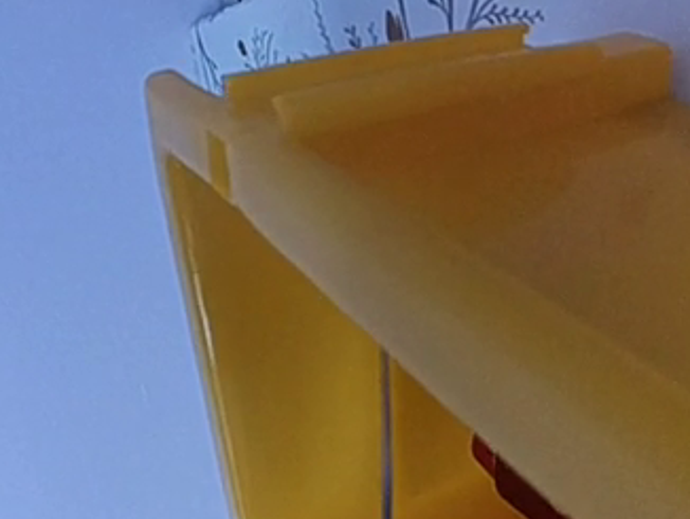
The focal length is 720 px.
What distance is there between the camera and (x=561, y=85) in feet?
0.311

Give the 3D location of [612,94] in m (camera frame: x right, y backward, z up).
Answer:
(0.040, -0.101, 0.025)

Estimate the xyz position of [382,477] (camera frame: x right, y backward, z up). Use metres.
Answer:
(0.008, -0.151, -0.047)

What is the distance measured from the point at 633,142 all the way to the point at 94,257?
0.303 metres

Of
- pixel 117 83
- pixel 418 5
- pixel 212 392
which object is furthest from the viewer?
pixel 117 83

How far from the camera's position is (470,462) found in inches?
6.66

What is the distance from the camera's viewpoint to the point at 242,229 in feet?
0.371

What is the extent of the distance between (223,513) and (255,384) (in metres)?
0.310

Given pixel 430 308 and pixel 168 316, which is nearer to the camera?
pixel 430 308

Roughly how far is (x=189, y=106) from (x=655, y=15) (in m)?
0.078

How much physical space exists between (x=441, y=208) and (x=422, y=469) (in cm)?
10.0

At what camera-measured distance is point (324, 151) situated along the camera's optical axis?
0.253ft

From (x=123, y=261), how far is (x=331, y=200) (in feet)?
1.022

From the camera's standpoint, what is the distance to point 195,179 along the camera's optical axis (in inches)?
4.10

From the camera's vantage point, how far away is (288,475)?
14.3 cm

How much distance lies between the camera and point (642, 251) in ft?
0.235

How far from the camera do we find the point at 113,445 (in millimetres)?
368

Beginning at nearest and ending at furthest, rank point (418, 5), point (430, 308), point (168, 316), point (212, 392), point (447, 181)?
point (430, 308) < point (447, 181) < point (212, 392) < point (418, 5) < point (168, 316)

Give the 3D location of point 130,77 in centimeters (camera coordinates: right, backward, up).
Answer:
(-10.6, -33.8, 8.9)

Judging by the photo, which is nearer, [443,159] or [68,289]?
[443,159]

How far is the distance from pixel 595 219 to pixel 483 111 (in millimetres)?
21

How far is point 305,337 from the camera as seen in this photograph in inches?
5.09

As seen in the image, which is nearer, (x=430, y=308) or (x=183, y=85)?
(x=430, y=308)
